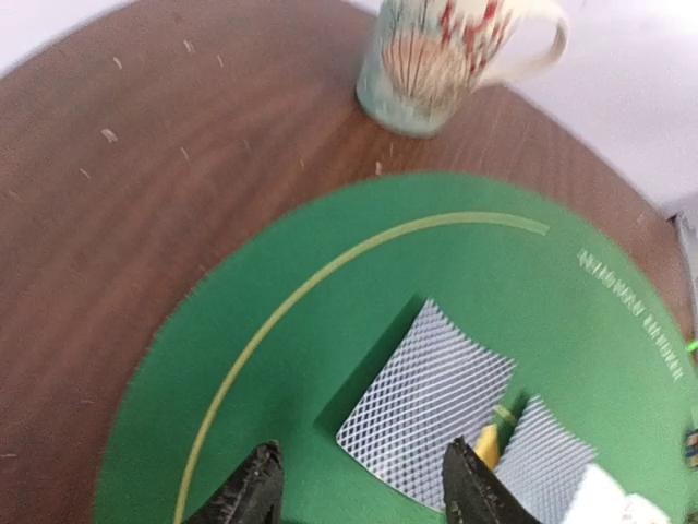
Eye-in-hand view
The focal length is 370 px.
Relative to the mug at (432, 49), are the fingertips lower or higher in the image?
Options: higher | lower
lower
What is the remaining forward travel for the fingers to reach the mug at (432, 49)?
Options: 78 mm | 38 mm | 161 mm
161 mm
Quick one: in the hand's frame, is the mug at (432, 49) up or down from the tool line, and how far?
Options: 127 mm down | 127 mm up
127 mm up
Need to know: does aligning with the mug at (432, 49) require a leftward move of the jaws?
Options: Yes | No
No
